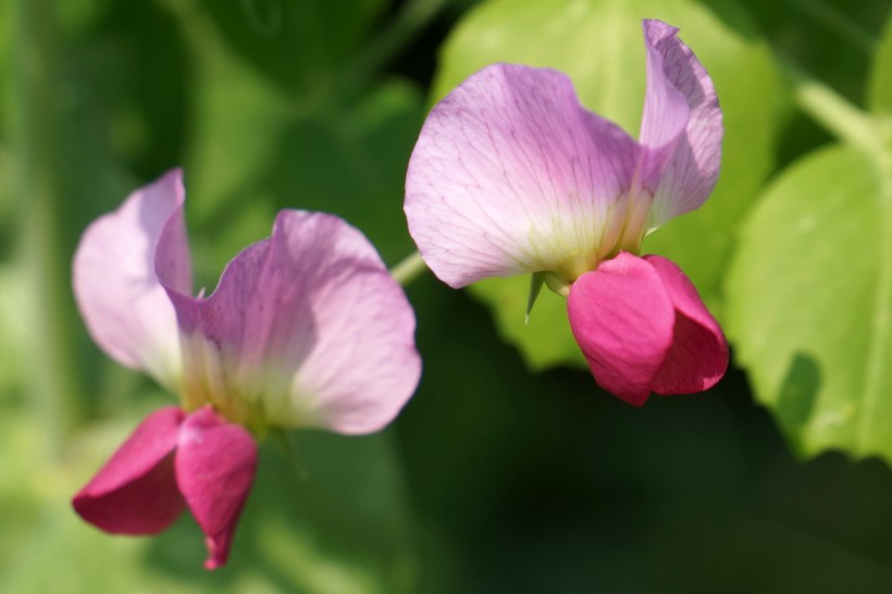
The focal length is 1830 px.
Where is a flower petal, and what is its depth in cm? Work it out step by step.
Location: (304, 331)
Edge pixels: (180, 318), (412, 342)
Span in pixels = √((412 − 180)² + (342 − 318)²) = 233 px
Real span ≈ 2.0 cm
Depth = focal length × real span ÷ span in pixels = 1830 × 2.0 ÷ 233 = 15.7 cm
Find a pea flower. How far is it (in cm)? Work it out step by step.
Location: (233, 356)
Edge pixels: (73, 503), (370, 245)
Span in pixels = √((370 − 73)² + (503 − 245)²) = 393 px
Real span ≈ 3.4 cm
Depth = focal length × real span ÷ span in pixels = 1830 × 3.4 ÷ 393 = 15.8 cm
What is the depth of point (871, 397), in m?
0.170
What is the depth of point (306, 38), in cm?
21.1
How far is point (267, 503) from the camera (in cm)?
22.1
